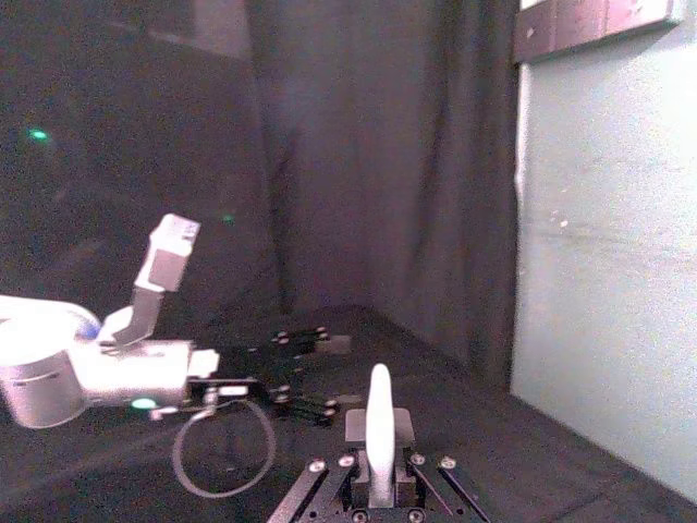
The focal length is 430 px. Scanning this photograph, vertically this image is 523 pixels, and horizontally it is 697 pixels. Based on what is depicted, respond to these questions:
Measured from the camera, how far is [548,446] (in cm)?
45.6

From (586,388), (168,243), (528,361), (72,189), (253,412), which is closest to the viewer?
(168,243)

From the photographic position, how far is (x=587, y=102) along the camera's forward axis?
2.307ft

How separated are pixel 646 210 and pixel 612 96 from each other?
187 millimetres

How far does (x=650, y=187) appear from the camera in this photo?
63.7cm

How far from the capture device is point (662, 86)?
1.983 ft

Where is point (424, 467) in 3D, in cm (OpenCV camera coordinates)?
(2.3, 6.2, 12.8)

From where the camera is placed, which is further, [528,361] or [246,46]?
[528,361]

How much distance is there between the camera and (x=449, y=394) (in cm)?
56.1

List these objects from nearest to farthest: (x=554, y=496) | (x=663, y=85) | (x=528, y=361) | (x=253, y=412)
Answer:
1. (x=554, y=496)
2. (x=253, y=412)
3. (x=663, y=85)
4. (x=528, y=361)

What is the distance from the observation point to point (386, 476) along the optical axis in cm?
13.1

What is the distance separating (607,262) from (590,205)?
99mm

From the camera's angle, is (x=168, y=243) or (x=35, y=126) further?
(x=35, y=126)

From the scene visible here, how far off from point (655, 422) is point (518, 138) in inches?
21.05

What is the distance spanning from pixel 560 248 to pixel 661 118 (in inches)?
10.31

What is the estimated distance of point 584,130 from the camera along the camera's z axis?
0.716 m

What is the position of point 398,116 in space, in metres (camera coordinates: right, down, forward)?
(0.094, -0.274, 0.802)

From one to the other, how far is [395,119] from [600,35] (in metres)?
0.340

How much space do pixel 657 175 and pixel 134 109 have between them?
2.632 ft

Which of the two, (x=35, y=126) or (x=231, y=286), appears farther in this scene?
(x=231, y=286)

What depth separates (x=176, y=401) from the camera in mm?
367

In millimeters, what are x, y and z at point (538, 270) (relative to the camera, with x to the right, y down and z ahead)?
(373, 16, 838)

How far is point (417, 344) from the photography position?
0.715 m
